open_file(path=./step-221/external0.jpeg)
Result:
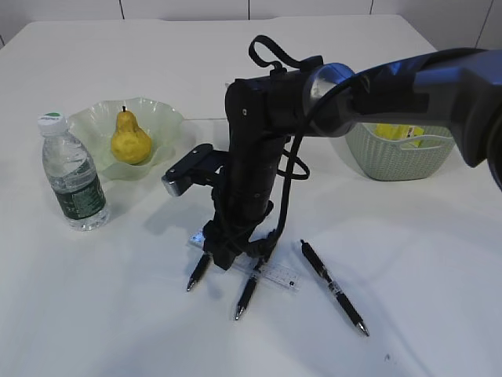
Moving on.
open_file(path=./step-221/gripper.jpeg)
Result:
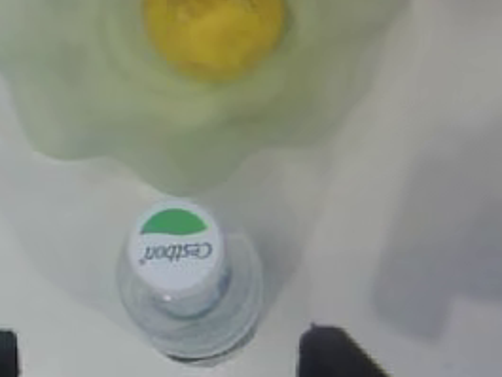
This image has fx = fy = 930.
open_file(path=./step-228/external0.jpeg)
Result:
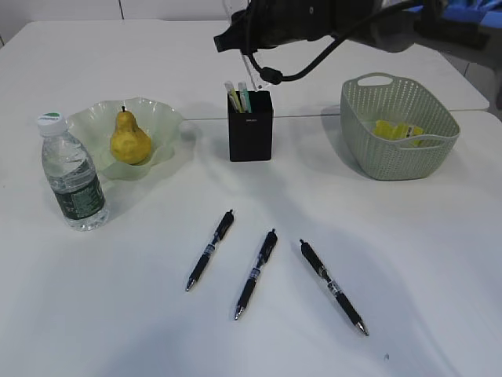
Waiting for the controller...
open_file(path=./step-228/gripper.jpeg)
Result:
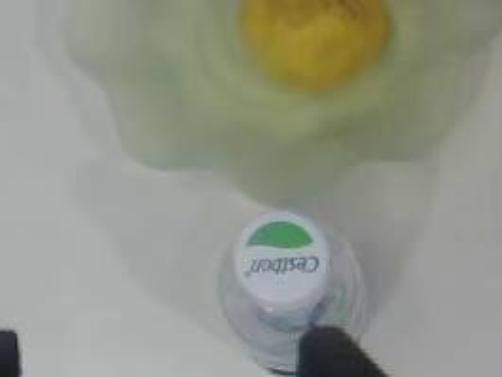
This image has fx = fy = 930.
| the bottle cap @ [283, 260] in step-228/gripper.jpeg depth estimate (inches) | 12.1 |
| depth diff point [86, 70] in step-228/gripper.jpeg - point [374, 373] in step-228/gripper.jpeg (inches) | 14.0 |
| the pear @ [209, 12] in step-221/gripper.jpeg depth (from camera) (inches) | 17.6 |
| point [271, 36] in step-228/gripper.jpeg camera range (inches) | 18.1 |
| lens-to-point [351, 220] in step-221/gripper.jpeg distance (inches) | 19.2 |
